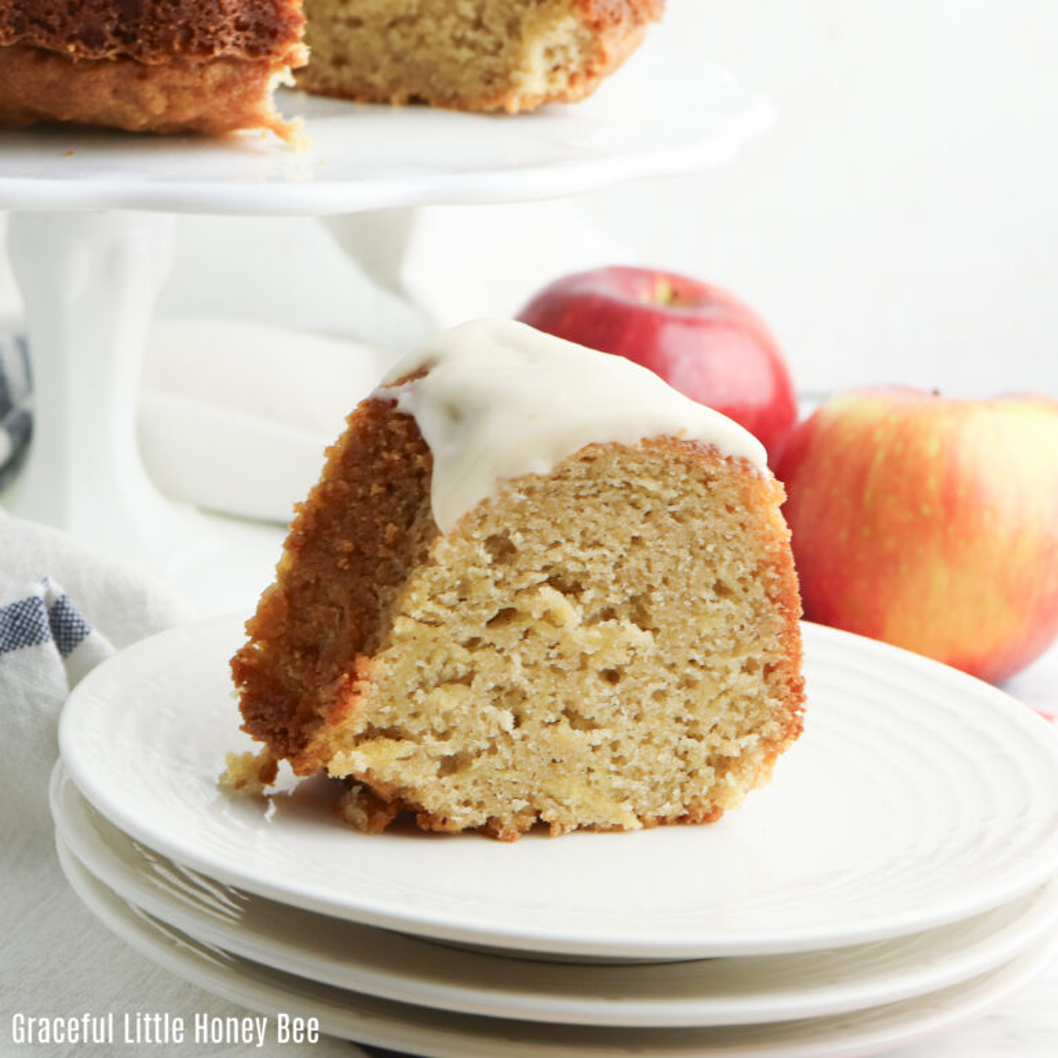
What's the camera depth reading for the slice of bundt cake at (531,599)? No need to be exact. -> 16 in
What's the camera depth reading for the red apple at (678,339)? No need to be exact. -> 25 in
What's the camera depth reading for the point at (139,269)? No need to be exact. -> 24 in
